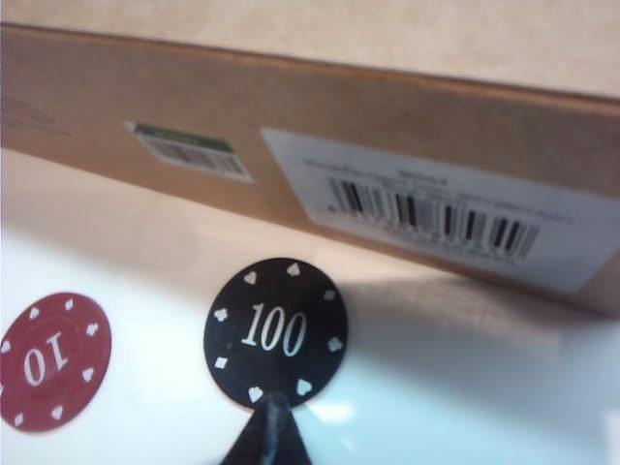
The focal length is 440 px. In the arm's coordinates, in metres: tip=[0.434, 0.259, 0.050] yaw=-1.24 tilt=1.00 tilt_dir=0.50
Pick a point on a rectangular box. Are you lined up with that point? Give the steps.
Rectangular box: pixel (292, 127)
Spot straight below the gripper: (290, 405)
Gap right in the picture ≈ 0.015 m
Gap up in the picture ≈ 0.040 m
Picture right, in the arm's axes = (cos(yaw), sin(yaw)) = (cos(-1.24), sin(-1.24)) = (0.325, -0.946)
Picture up, in the arm's axes = (-sin(yaw), cos(yaw)) = (0.946, 0.325)
Move = gap right × picture right + gap up × picture up = 0.015 × (0.325, -0.946) + 0.040 × (0.946, 0.325) = (0.043, -0.001) m
Goal = tip + move = (0.434, 0.259) + (0.043, -0.001) = (0.477, 0.258) m
Distance to move = √(0.043² + (-0.001)²) = 0.043 m
Lined up (within 0.02 m)? 0.043 ≥ 0.02, so no
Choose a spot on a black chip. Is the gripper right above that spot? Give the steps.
Black chip: pixel (276, 332)
Spot straight below the gripper: (290, 405)
Gap right in the picture ≈ -0.005 m
Gap up in the picture ≈ 0.017 m
Picture right, in the arm's axes = (cos(yaw), sin(yaw)) = (cos(-1.24), sin(-1.24)) = (0.325, -0.946)
Picture up, in the arm's axes = (-sin(yaw), cos(yaw)) = (0.946, 0.325)
Move = gap right × picture right + gap up × picture up = -0.005 × (0.325, -0.946) + 0.017 × (0.946, 0.325) = (0.014, 0.010) m
Goal = tip + move = (0.434, 0.259) + (0.014, 0.010) = (0.448, 0.269) m
Distance to move = √(0.014² + 0.010²) = 0.017 m
Lined up (within 0.02 m)? 0.017 < 0.02, so yes
